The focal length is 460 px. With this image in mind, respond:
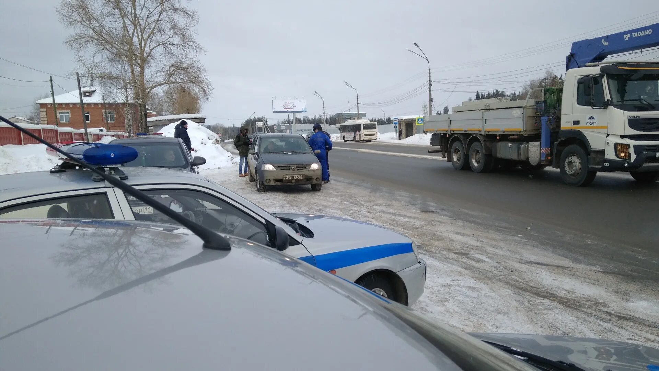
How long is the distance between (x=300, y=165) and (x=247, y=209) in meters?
8.50

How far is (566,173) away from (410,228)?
22.4 feet

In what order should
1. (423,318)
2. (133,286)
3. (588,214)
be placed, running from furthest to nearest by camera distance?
(588,214)
(423,318)
(133,286)

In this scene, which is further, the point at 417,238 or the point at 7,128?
the point at 7,128

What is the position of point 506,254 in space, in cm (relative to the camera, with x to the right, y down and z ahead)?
(242, 94, 632)

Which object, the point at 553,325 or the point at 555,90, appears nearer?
the point at 553,325

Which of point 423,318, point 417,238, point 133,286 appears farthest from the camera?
point 417,238

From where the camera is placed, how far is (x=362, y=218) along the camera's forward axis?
870 cm

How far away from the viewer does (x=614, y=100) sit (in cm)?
1115

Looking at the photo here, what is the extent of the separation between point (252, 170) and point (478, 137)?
7.89m

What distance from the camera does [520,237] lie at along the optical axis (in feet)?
23.8

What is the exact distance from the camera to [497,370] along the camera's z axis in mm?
1293

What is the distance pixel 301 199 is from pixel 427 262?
572 cm

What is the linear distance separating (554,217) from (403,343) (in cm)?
840

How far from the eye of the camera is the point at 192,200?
3400 mm

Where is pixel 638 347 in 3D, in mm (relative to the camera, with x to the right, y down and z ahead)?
(1553, 810, 2320)

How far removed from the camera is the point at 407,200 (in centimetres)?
1077

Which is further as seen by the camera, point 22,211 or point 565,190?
point 565,190

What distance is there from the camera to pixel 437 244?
22.3ft

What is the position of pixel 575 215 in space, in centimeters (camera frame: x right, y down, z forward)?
(463, 57, 869)

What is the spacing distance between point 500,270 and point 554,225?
3.07m

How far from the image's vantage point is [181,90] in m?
35.4

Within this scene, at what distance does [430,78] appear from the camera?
4181cm
